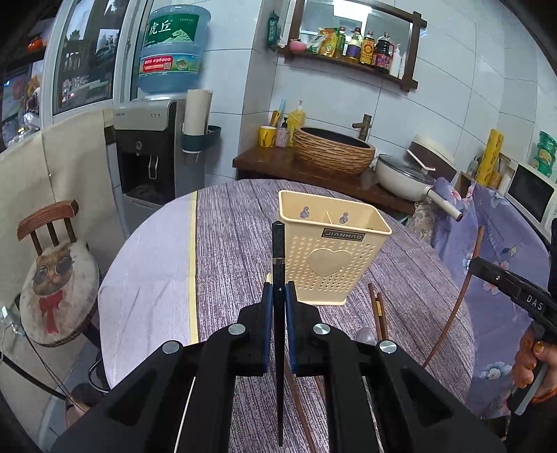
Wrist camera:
> Is the black chopstick at x=278, y=251 nearer the camera than the point at x=330, y=390, or is it the reverse?
(A) the black chopstick at x=278, y=251 (B) the point at x=330, y=390
(B) the point at x=330, y=390
> If you measured straight from the cream utensil holder at x=334, y=258 to the black chopstick at x=278, y=251 with a ruler, what would you get?
(A) 12 cm (B) 8 cm (C) 16 cm
(C) 16 cm
> What's the distance to the cream utensil holder at x=334, y=258 from the camera position?
(A) 26 cm (B) 52 cm (C) 73 cm (D) 37 cm
(A) 26 cm
> How much depth separates the point at x=227, y=262 from the point at x=457, y=246?
(A) 138 cm (B) 69 cm (C) 278 cm (D) 34 cm
(D) 34 cm
> Which object has the greater depth, the point at x=181, y=250 or the point at x=124, y=143?
(A) the point at x=181, y=250 (B) the point at x=124, y=143
(B) the point at x=124, y=143
> Say the depth of the point at x=354, y=79.
(A) 128 cm (B) 88 cm (C) 61 cm
(B) 88 cm
> From the camera, how far is the point at x=150, y=200?
(A) 720 cm (B) 343 cm (C) 78 cm (D) 163 cm
(C) 78 cm
